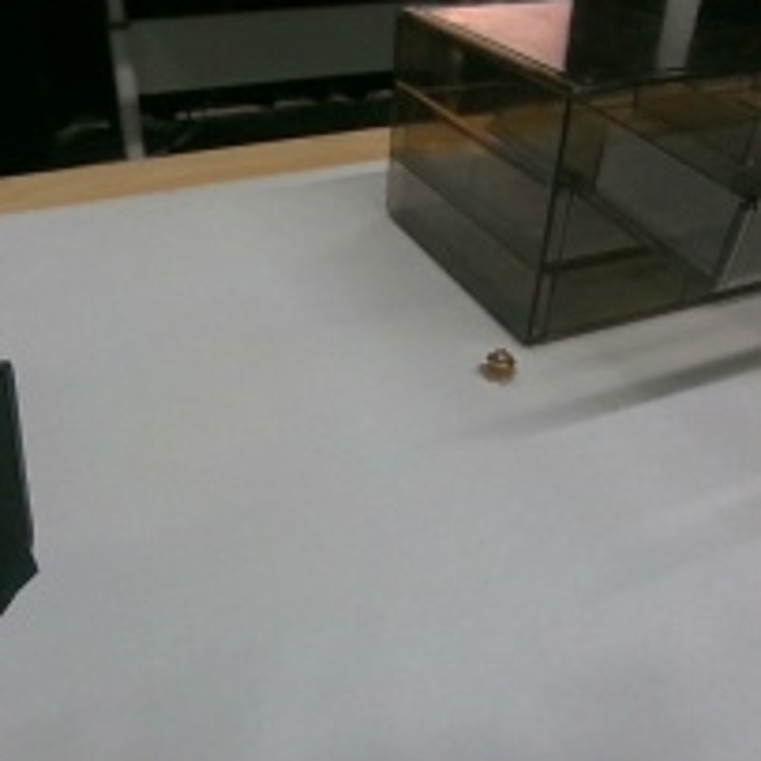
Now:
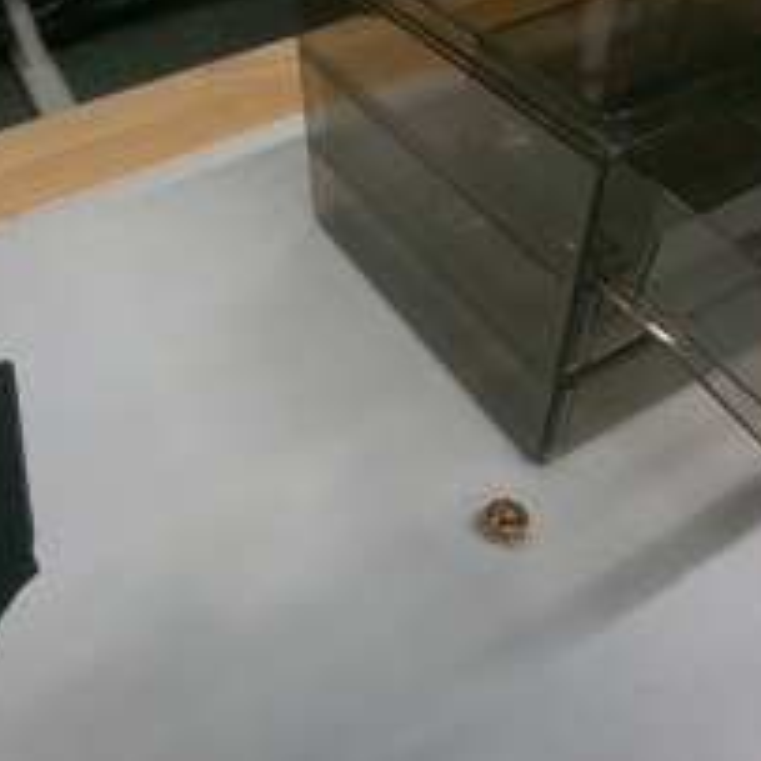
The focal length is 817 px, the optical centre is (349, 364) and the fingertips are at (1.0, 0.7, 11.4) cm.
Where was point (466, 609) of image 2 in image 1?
[464, 409]
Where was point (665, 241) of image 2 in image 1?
[613, 150]
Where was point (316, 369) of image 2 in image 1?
[375, 289]
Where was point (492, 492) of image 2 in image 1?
[490, 350]
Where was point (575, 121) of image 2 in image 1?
[557, 79]
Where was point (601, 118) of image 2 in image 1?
[573, 78]
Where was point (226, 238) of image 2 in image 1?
[321, 218]
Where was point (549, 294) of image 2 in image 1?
[538, 200]
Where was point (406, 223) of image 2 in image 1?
[451, 189]
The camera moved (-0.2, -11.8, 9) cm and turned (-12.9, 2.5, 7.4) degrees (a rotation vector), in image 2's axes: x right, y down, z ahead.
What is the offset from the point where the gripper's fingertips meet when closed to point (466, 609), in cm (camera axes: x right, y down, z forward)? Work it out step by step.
In image 1: (464, 409)
Lens distortion: small
Without the rotation = (464, 409) rotated by (12.9, -2.5, -7.4) degrees = (422, 211)
Shift in y = 211 - 609 = -398 px
Pixels from centre = 211 - 364 = -153 px
Depth = (focal length * move down - pixels from centre * move ahead) / shift = (817 * (-11.8) - (-153) * 9) / (-398) = (-9640.6 - (-1377)) / (-398) = -8263.6 / (-398) = 20.8 cm
Right of the camera = (x - centre x) * depth / focal length = (466 - 349) * 20.8 / 817 = 3.0 cm
Down from the camera = (y - centre y) * depth / focal length = (609 - 364) * 20.8 / 817 = 6.2 cm
Offset = (right, down, depth) - fingertips = (3.0, 6.2, 20.8) - (1.0, 0.7, 11.4) = (2.0, 5.5, 9.4) cm
Would closing now pinch that exact spot? no
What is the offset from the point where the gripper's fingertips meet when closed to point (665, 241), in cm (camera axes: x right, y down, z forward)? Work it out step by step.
In image 1: (613, 150)
Lens distortion: small
Without the rotation = (613, 150) rotated by (12.9, -2.5, -7.4) degrees = (553, -92)
Shift in y = -92 - 241 = -333 px
Pixels from centre = -92 - 364 = -456 px
Depth = (focal length * move down - pixels from centre * move ahead) / shift = (817 * (-11.8) - (-456) * 9) / (-333) = (-9640.6 - (-4104)) / (-333) = -5536.6 / (-333) = 16.6 cm
Right of the camera = (x - centre x) * depth / focal length = (665 - 349) * 16.6 / 817 = 6.4 cm
Down from the camera = (y - centre y) * depth / focal length = (241 - 364) * 16.6 / 817 = -2.5 cm
Offset = (right, down, depth) - fingertips = (6.4, -2.5, 16.6) - (1.0, 0.7, 11.4) = (5.4, -3.2, 5.2) cm
Would closing now pinch that exact spot? no
